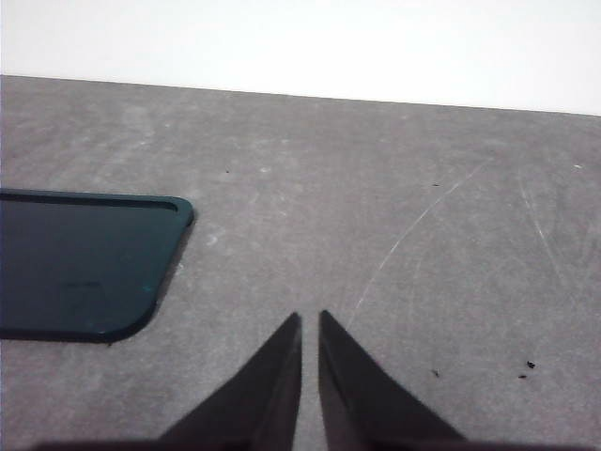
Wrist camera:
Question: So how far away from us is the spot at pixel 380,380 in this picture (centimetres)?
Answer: The depth is 8.4 cm.

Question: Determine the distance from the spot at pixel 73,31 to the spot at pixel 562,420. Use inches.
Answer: It comes to 29.5 in.

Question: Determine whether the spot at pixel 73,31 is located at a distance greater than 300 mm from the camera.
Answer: Yes

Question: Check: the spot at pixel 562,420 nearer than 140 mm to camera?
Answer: No

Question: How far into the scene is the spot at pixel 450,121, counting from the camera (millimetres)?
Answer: The depth is 638 mm.

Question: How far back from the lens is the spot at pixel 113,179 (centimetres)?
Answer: 42.3 cm, roughly.

